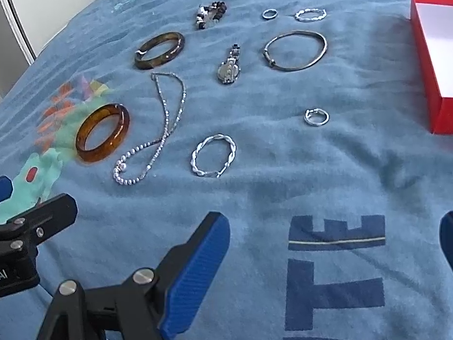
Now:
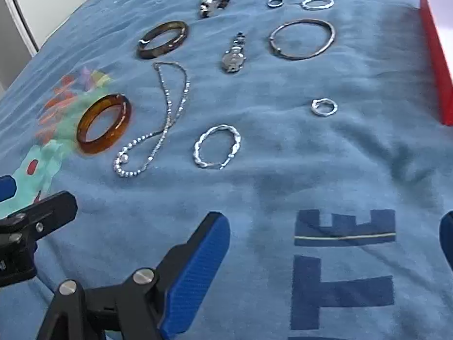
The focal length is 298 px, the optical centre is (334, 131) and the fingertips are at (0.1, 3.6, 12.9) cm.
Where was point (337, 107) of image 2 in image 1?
[329, 117]
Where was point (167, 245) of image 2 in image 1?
[166, 247]
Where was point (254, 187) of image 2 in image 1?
[250, 194]
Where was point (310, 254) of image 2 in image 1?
[303, 258]
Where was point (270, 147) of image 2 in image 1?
[264, 156]
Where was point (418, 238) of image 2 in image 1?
[407, 242]
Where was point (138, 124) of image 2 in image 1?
[136, 133]
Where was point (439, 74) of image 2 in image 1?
[428, 83]
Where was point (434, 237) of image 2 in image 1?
[423, 241]
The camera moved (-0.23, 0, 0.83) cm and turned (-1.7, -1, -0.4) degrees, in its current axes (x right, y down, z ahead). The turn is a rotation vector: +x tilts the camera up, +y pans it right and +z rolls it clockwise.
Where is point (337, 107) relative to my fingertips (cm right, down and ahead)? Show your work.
Same point in image 1: (329, 117)
Lens distortion: small
With the camera's turn undone = (329, 117) rotated by (1.7, 1, 0.4) degrees = (334, 108)
Disparity in x = 334 - 337 = -3 px, too small to triangulate
Estimated depth ≈ 23.0 cm
Right of the camera = (x - centre x) · depth / focal length = (337 - 334) · 23.0 / 298 = 0.2 cm
Down from the camera = (y - centre y) · depth / focal length = (107 - 131) · 23.0 / 298 = -1.9 cm
From the fingertips = (right, down, depth) - fingertips = (0.2, -1.9, 23.0) - (0.1, 3.6, 12.9) = (0.1, -5.5, 10.1) cm
Between the fingers? no
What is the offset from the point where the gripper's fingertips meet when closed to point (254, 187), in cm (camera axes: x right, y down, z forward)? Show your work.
Same point in image 1: (250, 194)
Lens distortion: small
With the camera's turn undone = (250, 194) rotated by (1.7, 1, 0.4) degrees = (256, 184)
Disparity in y = 184 - 187 = -3 px, too small to triangulate
Estimated depth ≈ 19.2 cm
Right of the camera ≈ -5.3 cm
Down from the camera ≈ 3.8 cm
From the fingertips = (right, down, depth) - fingertips = (-5.3, 3.8, 19.2) - (0.1, 3.6, 12.9) = (-5.4, 0.2, 6.3) cm
Between the fingers? no
